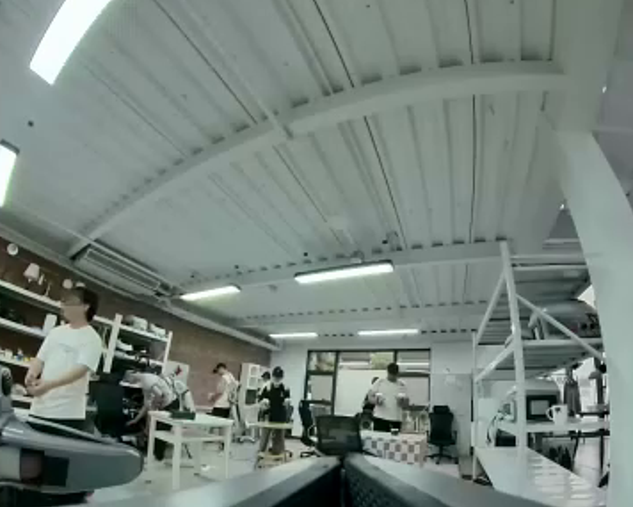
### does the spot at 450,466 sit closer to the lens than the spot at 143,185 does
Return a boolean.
false

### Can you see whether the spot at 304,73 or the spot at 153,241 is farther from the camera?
Checking the spot at 304,73 against the spot at 153,241, the farther from the camera turns out to be the spot at 153,241.

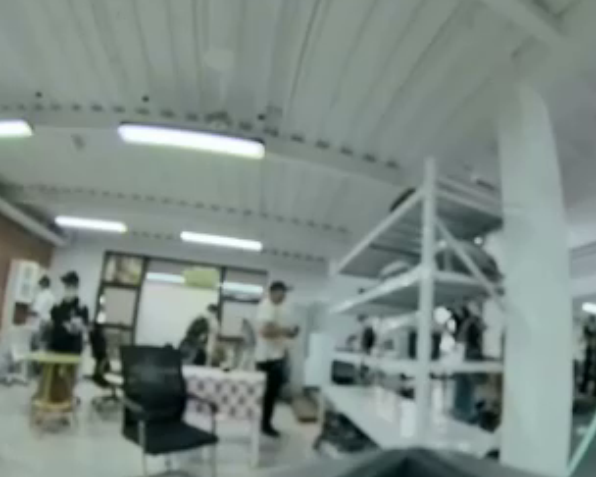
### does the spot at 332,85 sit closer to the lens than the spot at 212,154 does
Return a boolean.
true

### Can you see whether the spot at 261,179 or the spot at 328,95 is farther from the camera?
Checking the spot at 261,179 against the spot at 328,95, the farther from the camera turns out to be the spot at 261,179.

